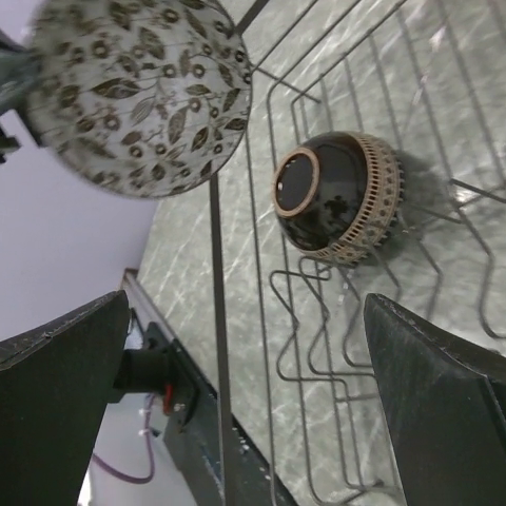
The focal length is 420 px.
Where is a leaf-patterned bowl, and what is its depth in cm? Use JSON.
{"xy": [139, 104], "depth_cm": 26.1}
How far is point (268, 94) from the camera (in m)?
0.527
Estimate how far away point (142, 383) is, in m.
0.577
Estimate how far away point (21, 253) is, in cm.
74.5
